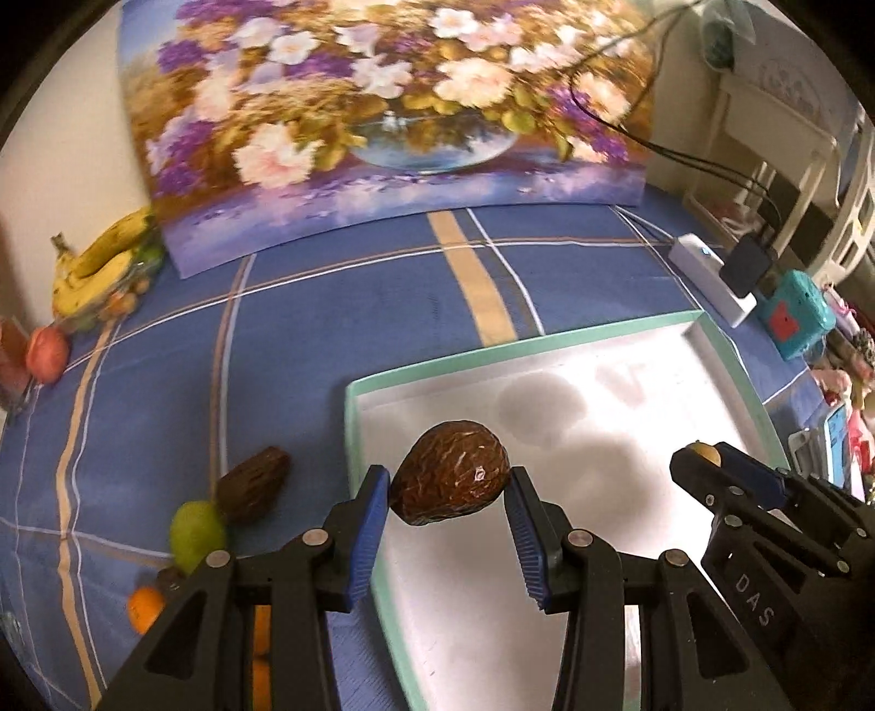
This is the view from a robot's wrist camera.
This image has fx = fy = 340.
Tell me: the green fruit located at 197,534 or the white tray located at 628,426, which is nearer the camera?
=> the green fruit
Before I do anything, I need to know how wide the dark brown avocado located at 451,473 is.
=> 4.0 centimetres
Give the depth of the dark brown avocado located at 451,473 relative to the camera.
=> 10.1 centimetres
